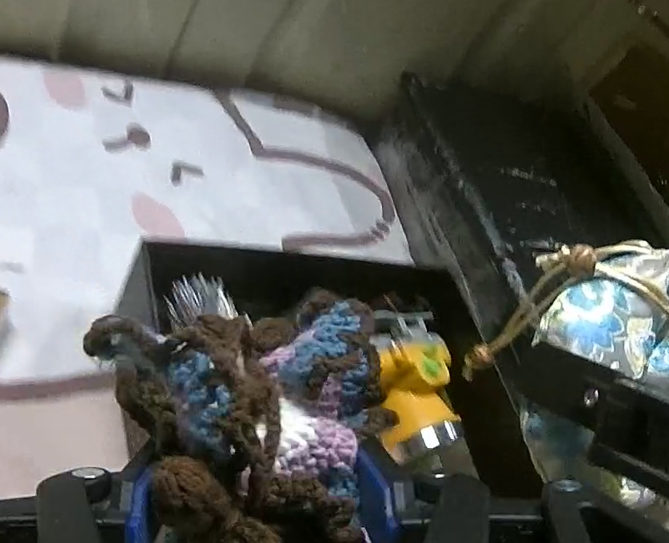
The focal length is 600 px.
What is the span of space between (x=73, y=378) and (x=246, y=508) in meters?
0.205

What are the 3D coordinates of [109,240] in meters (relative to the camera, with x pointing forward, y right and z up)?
(0.361, -0.140, 0.021)

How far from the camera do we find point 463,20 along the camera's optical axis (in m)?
0.479

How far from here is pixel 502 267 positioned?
42.1 cm

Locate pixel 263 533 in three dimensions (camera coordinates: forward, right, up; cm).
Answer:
(11.8, -1.4, -5.5)

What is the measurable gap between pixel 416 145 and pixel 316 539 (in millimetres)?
428

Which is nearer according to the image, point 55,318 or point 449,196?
point 55,318

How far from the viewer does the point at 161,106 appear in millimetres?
450

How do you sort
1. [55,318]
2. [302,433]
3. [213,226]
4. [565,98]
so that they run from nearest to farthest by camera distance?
[302,433] < [55,318] < [213,226] < [565,98]

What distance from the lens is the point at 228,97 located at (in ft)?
1.585

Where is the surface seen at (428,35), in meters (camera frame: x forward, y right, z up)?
(0.485, 0.082, 0.200)

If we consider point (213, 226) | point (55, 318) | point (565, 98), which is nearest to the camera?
point (55, 318)

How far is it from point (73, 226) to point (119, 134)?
0.096m

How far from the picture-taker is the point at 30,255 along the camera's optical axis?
1.052 feet

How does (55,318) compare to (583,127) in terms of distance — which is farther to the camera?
(583,127)

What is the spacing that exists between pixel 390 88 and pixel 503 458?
33.3 centimetres

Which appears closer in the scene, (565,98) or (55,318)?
(55,318)

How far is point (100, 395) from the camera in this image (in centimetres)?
29.3

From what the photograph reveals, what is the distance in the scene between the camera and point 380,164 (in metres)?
0.554

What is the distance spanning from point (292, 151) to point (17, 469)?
339 millimetres

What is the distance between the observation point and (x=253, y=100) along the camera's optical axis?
1.625 feet

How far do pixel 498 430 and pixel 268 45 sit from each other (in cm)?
32.7

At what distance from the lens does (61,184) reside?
0.364 metres
